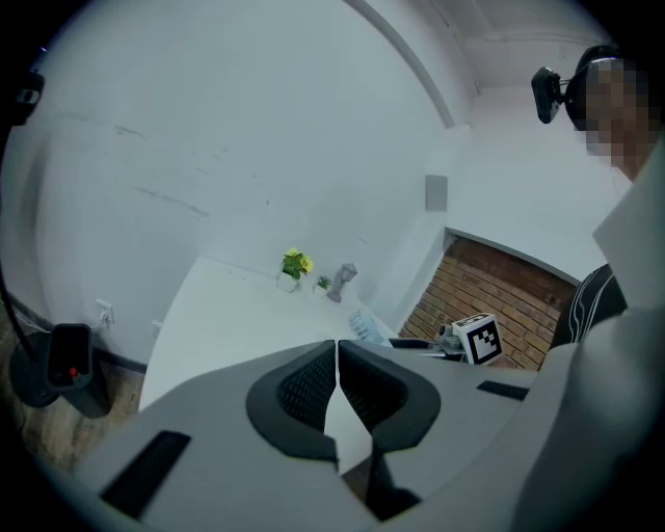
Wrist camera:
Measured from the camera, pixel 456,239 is 0.886 m away.
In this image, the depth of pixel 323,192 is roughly 0.558 m.
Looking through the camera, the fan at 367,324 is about 0.232 m away.
